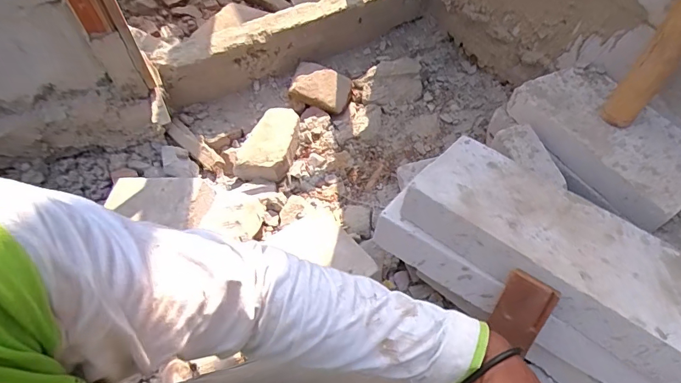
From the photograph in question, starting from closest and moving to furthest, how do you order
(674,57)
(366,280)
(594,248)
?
(366,280), (594,248), (674,57)

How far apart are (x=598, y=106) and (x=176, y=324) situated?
936mm

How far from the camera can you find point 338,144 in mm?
1151

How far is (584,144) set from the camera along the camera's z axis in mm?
836

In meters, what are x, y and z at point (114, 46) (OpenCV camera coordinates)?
(-0.472, -0.305, 0.927)

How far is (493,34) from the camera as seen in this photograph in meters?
1.169

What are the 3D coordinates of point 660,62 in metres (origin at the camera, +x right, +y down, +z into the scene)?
(0.581, -0.234, 0.727)

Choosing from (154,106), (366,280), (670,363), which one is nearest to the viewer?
(366,280)

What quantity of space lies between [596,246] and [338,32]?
925mm

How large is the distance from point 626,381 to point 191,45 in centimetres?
117.7

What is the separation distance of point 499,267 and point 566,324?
12.6 centimetres

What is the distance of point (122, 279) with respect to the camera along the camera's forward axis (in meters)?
0.267

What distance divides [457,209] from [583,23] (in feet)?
2.046

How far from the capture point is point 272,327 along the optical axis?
0.374m

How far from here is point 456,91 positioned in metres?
1.253

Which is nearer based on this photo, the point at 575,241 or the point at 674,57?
the point at 575,241

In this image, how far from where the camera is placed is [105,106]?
1005 mm

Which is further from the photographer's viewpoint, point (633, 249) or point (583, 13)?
point (583, 13)

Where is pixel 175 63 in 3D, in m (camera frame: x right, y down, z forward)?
(-0.409, -0.322, 1.093)

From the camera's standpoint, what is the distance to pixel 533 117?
90.9cm

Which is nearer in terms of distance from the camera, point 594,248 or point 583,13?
point 594,248

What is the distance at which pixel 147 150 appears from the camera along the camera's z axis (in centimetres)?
110.8

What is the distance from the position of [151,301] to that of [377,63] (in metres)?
1.137
